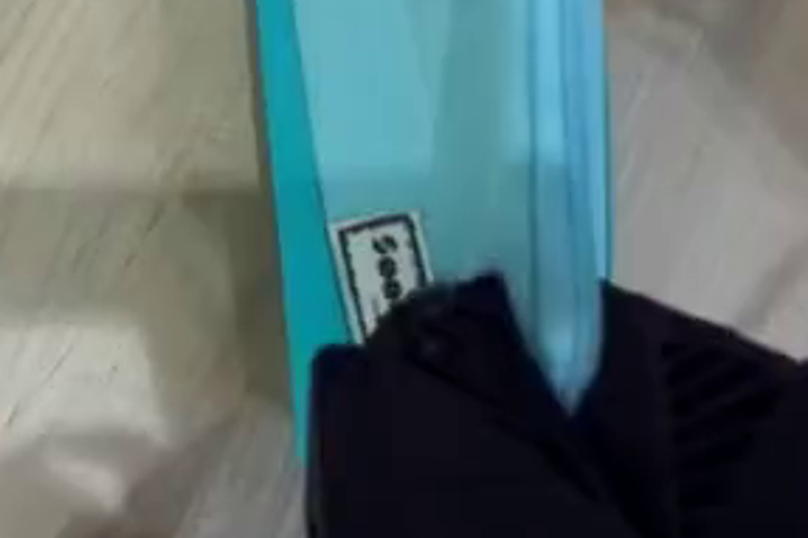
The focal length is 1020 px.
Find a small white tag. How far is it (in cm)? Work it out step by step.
Pixel: (378, 243)
Endpoints: (340, 283), (426, 266)
Apparent size = sqrt((426 - 340)**2 + (283 - 266)**2) = 88 px
Actual size ~ 1.8 cm
Distance from the camera = focal length * actual size / apparent size = 1020 * 1.8 / 88 = 20.9 cm
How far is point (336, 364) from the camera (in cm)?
16.0
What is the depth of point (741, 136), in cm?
29.0
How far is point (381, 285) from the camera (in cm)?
20.2
